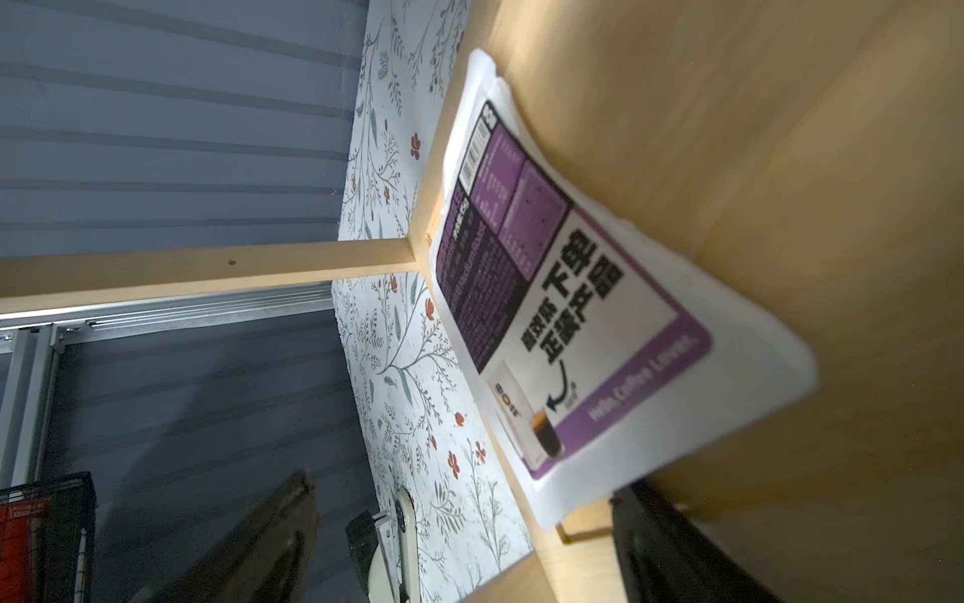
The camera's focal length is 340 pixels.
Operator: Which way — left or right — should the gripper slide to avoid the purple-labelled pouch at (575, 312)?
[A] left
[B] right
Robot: [A] left
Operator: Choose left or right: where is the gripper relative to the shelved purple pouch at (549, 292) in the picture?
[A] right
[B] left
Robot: [B] left
